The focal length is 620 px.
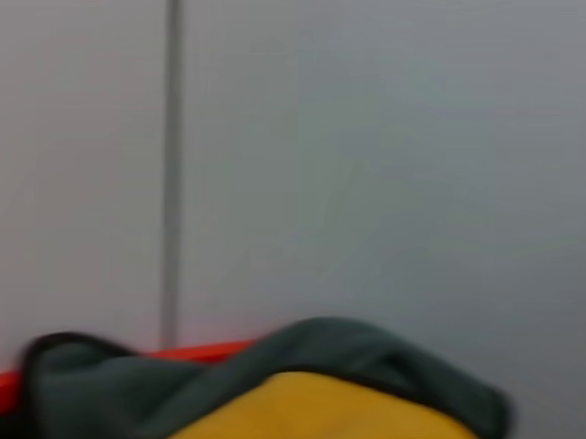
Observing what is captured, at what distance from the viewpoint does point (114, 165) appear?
319 millimetres

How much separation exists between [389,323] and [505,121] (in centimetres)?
14.7

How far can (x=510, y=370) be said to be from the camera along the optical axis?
47.5 cm

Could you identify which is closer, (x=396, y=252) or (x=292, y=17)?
(x=292, y=17)

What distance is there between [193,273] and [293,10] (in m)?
0.152

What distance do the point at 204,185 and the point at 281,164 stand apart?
43 millimetres

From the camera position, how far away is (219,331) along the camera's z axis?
1.220ft

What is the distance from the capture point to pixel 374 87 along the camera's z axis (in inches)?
13.03

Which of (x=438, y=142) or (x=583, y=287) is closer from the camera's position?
(x=438, y=142)

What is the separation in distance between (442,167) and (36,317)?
0.237 metres

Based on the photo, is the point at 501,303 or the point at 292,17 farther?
the point at 501,303

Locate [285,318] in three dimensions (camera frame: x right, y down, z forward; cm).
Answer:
(-0.5, 6.1, 38.3)

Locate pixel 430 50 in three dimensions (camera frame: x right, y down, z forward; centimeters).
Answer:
(7.2, -8.9, 32.9)

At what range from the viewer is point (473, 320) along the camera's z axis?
0.433 m

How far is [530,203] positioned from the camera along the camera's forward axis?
1.295 ft

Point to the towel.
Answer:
(320, 404)

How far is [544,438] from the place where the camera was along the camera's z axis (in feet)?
1.776

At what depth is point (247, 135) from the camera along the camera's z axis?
328mm
